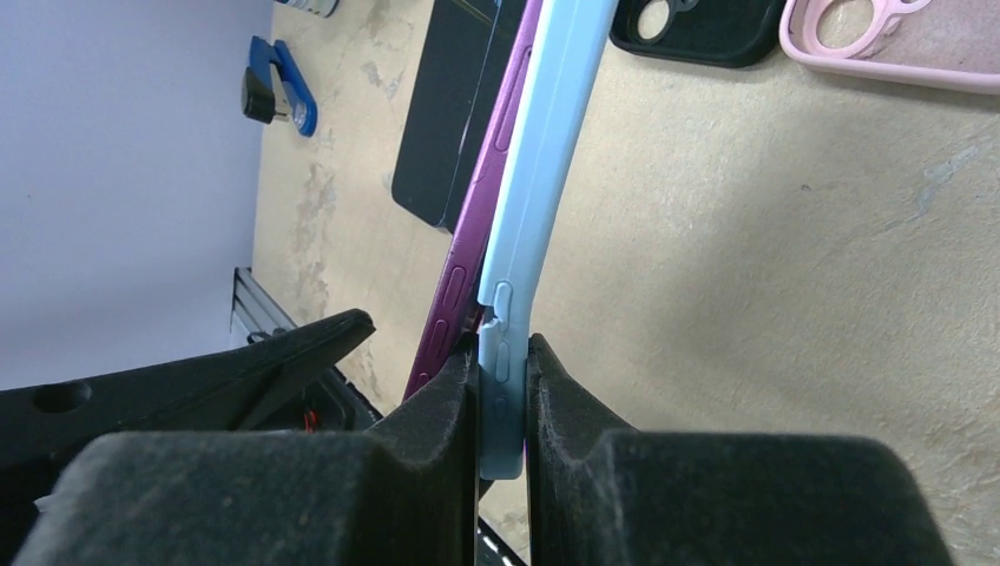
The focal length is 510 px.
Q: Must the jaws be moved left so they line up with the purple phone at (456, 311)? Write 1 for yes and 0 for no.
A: 1
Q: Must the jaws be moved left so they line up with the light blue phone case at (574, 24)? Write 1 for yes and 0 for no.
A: 0
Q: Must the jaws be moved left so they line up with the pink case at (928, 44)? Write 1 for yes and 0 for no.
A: 0
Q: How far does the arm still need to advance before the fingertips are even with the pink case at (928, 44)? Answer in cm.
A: 6.6
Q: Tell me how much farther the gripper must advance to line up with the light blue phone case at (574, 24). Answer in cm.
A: 0.7
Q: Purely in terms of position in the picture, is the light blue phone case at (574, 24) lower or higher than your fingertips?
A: higher
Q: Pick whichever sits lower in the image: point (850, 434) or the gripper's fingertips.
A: point (850, 434)
